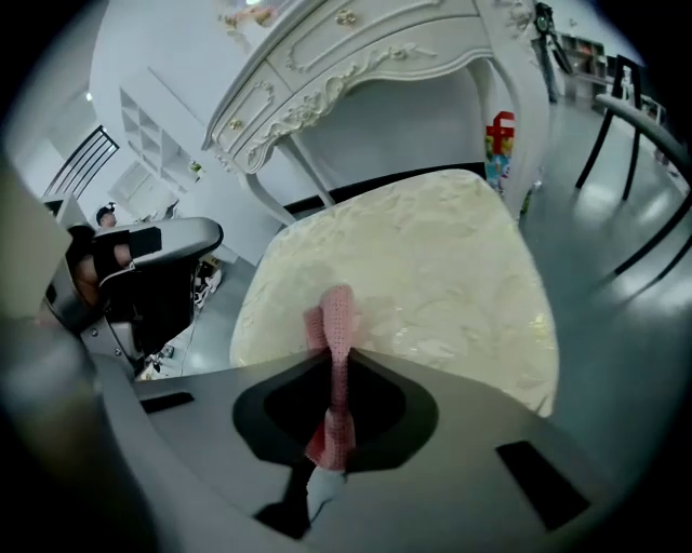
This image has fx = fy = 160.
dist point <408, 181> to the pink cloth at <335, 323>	0.17 metres
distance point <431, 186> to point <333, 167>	0.89 metres
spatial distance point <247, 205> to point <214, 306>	1.00 metres
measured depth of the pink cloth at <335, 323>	0.10 metres
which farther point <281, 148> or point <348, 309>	point <281, 148>
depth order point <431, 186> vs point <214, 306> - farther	point <214, 306>
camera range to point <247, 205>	1.12 metres
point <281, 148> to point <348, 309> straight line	0.96 metres
